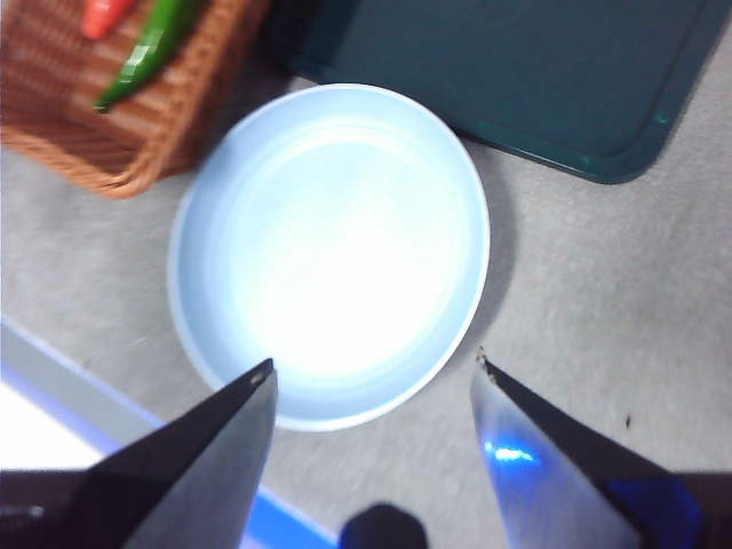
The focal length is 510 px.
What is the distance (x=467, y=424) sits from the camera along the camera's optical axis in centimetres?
27.8

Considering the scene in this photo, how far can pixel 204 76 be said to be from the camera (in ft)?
1.02

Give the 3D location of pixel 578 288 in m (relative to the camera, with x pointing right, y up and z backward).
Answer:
(0.106, -0.008, -0.270)

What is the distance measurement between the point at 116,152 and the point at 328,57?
0.17 metres

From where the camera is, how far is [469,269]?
288mm

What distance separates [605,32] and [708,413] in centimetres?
20.3

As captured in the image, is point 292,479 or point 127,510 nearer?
point 127,510

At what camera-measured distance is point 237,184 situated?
342mm

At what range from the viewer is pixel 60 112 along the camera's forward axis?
40.5 centimetres

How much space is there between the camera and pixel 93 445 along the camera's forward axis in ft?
1.18

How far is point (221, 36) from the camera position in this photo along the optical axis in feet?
1.00

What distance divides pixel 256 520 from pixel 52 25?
1.251 feet

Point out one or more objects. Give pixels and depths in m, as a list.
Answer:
- blue plate (333,251): 0.319 m

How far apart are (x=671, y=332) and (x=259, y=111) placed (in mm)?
262

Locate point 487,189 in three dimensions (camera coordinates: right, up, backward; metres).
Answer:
(0.064, 0.048, -0.294)

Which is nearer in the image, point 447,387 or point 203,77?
point 447,387

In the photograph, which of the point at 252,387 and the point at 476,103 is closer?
the point at 252,387

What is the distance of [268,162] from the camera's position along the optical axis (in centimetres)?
34.2
